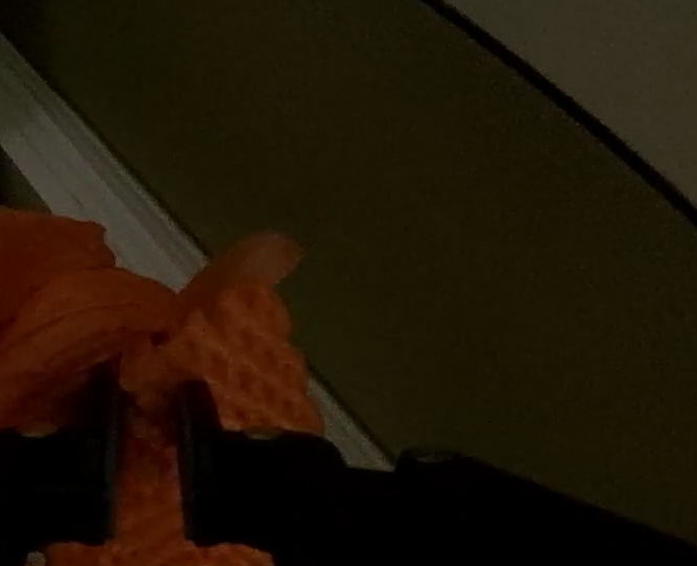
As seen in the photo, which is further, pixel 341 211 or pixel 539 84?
pixel 341 211

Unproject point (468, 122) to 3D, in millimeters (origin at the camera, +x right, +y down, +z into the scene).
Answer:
(38, -48, 241)

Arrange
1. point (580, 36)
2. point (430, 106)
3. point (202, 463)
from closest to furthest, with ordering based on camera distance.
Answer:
point (202, 463)
point (580, 36)
point (430, 106)

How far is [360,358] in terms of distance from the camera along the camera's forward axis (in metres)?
0.375

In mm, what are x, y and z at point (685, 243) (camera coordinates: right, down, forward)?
(93, -9, 203)

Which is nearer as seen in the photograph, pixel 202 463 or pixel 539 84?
pixel 202 463

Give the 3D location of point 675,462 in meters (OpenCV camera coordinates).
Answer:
(0.114, 0.061, 0.250)

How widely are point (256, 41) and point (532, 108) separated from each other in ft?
0.412

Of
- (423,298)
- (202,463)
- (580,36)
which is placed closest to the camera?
(202,463)

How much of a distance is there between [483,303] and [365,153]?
0.069 metres

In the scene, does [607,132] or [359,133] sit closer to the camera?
[607,132]

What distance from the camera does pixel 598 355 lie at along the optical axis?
0.254m

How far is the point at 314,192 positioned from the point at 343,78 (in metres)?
0.066

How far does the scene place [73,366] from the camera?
126 mm

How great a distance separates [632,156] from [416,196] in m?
0.096

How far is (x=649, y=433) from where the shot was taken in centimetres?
25.3

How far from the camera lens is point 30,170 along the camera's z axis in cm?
45.3

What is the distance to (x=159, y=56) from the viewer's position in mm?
360

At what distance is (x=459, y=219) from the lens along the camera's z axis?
0.887 feet

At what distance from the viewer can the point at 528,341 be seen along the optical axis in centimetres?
27.8

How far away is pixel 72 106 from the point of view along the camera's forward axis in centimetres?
47.5

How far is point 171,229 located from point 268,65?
0.545 feet

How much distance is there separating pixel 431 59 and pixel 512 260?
71 mm
